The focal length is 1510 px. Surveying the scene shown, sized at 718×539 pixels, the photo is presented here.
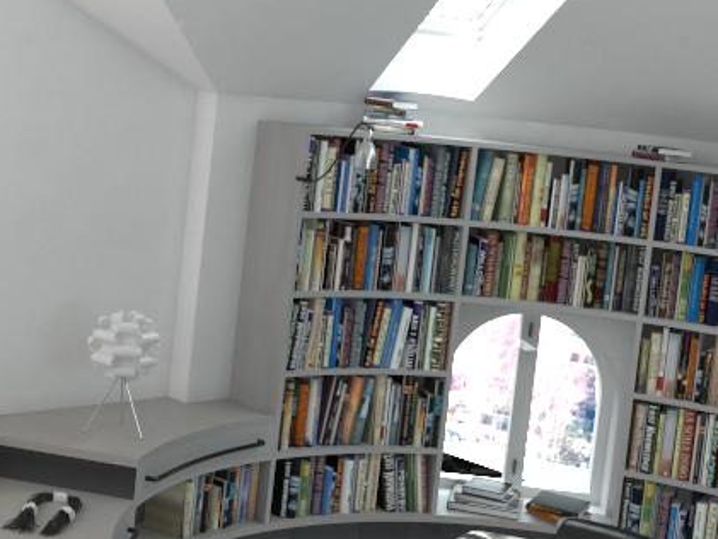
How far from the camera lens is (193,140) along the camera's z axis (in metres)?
7.10

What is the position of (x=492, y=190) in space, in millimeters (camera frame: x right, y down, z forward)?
(658, -396, 7551)

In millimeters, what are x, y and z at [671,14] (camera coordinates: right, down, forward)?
(1407, -1153, 6853)

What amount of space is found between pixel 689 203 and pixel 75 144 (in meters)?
3.02

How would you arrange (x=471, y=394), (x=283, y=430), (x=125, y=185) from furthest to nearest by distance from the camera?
(x=471, y=394) > (x=283, y=430) > (x=125, y=185)

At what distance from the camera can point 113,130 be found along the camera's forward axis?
6744mm

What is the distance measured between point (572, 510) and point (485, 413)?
54.4ft

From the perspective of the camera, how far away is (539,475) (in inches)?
985

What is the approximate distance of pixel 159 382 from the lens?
23.7 feet

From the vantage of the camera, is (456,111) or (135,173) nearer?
(135,173)

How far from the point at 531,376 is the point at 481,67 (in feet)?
10.2

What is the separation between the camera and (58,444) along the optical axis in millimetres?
6236

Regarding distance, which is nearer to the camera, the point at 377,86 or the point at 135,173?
the point at 135,173

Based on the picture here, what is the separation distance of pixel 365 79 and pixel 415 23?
0.53 meters

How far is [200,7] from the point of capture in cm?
608

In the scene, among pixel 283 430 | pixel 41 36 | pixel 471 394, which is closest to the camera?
pixel 41 36

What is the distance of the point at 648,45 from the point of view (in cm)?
710

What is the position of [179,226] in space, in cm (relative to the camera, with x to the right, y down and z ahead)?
(-85, -21, 714)

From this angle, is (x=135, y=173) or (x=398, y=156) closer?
(x=135, y=173)

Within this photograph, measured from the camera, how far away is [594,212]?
7.65m

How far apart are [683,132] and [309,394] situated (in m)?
2.31

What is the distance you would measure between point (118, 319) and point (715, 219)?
117 inches

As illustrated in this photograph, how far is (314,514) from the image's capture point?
24.5ft
